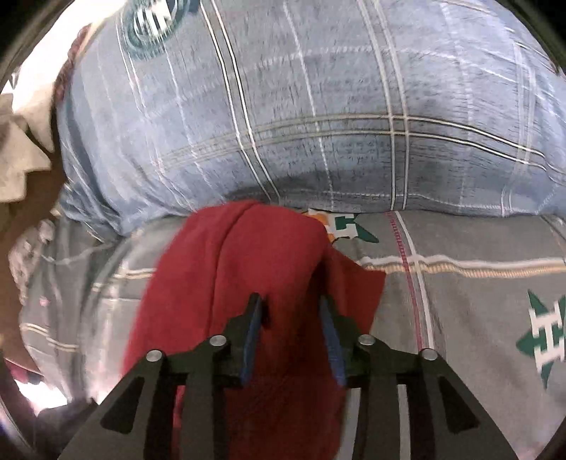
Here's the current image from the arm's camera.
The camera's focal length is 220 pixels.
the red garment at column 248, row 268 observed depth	13.1 cm
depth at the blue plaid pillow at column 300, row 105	18.7 cm
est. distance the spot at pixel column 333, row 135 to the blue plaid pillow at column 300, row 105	4.5 cm
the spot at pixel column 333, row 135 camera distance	19.7 cm
